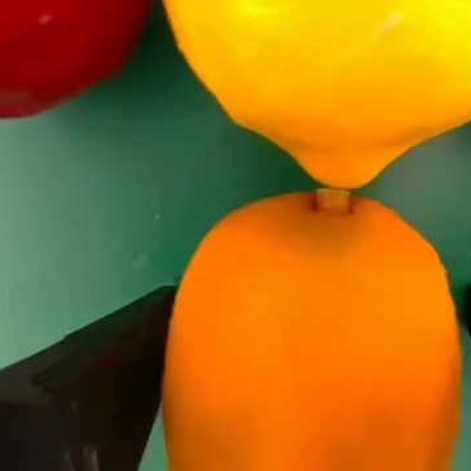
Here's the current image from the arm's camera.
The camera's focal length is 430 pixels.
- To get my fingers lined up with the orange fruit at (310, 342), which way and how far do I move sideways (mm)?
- Left by 5 millimeters.
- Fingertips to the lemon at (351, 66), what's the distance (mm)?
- About 66 millimeters.
